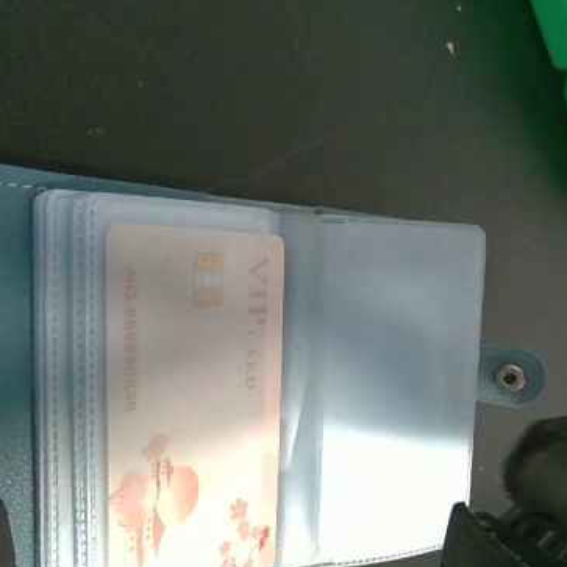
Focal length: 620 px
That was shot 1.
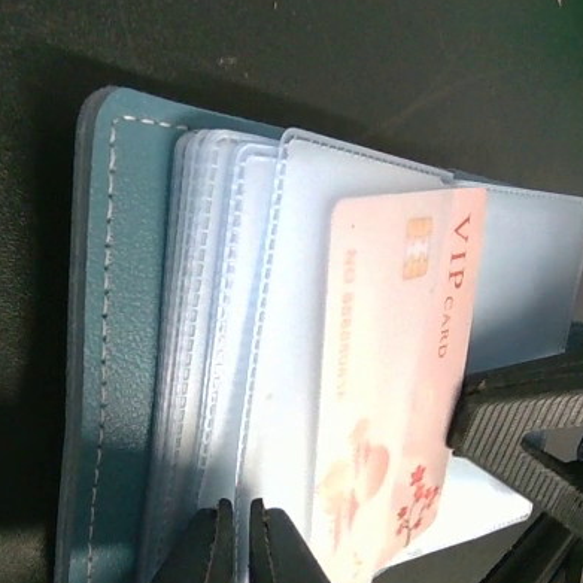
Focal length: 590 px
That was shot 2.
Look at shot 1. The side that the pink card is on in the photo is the left.
